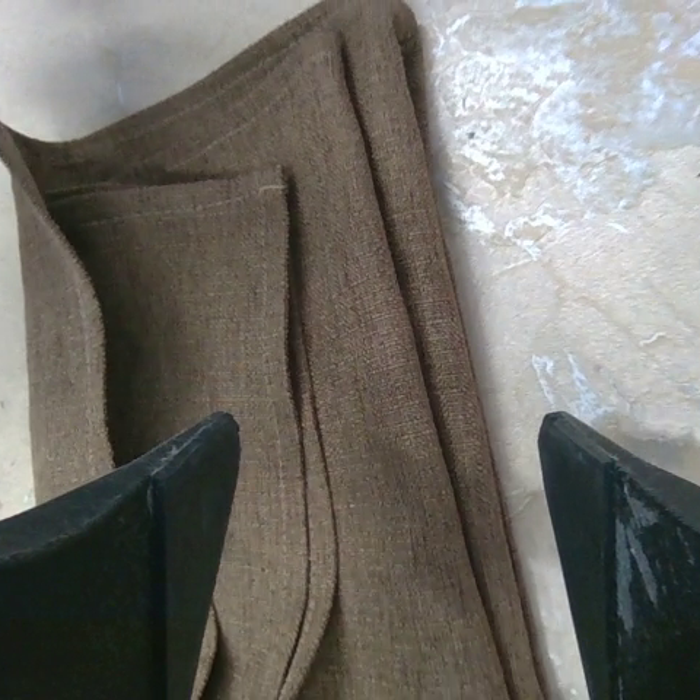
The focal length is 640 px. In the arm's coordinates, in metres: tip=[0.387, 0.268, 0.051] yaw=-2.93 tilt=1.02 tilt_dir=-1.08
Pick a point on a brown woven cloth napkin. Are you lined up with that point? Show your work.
Brown woven cloth napkin: at (239, 290)
Going straight down, the gripper lands at: (417, 422)
Gap right in the image ≈ -0.060 m
Gap up in the image ≈ 0.039 m
Image right, in the arm's axes = (cos(yaw), sin(yaw)) = (cos(-2.93), sin(-2.93)) = (-0.978, -0.210)
Image up, in the arm's axes = (-sin(yaw), cos(yaw)) = (0.210, -0.978)
Move = gap right × image right + gap up × image up = -0.060 × (-0.978, -0.210) + 0.039 × (0.210, -0.978) = (0.067, -0.026) m
Target = tip + move = (0.387, 0.268) + (0.067, -0.026) = (0.454, 0.242) m
Distance to move = √(0.067² + (-0.026)²) = 0.072 m
Lined up (within 0.02 m)? 0.072 ≥ 0.02, so no
